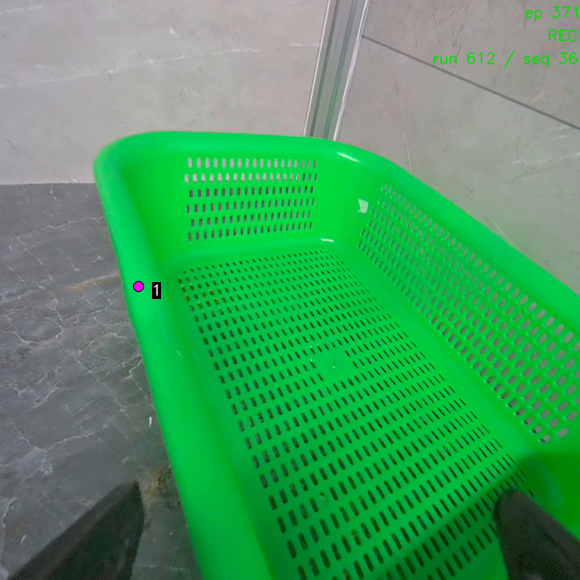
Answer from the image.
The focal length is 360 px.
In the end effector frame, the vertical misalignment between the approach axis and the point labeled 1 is 19 millimeters up.
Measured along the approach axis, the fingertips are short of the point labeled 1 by 84 millimeters.
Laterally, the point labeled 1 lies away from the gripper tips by 78 millimeters to the left.
